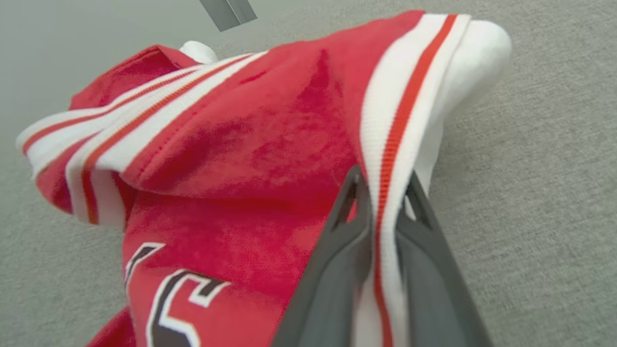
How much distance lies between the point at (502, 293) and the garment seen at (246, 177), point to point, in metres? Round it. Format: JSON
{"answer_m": 0.09}

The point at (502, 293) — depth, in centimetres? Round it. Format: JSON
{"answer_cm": 12}

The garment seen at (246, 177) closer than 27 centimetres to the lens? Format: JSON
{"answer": true}

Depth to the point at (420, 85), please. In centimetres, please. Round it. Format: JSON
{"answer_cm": 10}

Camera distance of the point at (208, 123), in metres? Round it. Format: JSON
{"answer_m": 0.13}

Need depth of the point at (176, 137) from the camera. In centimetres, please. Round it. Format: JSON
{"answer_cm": 13}

